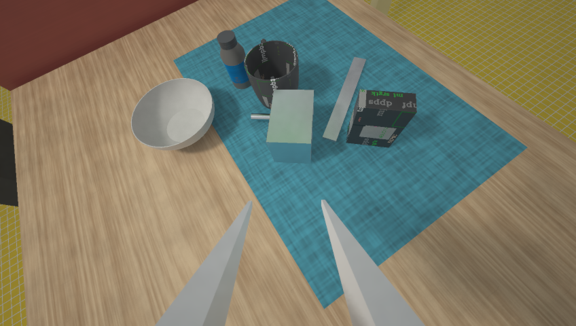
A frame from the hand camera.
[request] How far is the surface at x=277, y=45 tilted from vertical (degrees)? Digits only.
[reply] 1
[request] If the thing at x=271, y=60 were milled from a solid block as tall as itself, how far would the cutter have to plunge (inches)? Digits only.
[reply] 3.0
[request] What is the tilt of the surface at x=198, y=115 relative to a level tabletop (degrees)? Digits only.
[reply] 1
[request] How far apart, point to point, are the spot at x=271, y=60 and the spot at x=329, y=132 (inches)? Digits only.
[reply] 6.7
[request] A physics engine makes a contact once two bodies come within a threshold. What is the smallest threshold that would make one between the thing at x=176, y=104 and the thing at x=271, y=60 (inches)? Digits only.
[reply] 2.8
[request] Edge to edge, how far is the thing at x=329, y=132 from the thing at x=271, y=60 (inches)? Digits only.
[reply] 2.9
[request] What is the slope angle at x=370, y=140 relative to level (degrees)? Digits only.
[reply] 90
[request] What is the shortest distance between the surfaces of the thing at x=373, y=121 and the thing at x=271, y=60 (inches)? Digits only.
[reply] 4.1
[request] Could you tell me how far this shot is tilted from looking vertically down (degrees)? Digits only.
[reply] 23
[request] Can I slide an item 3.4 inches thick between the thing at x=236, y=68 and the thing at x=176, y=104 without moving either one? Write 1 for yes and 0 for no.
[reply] 0
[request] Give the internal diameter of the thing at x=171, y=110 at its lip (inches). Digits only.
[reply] 5.5
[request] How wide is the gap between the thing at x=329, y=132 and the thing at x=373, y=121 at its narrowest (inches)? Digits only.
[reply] 0.4
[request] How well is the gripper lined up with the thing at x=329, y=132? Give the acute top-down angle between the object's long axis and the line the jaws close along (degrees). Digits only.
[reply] 67
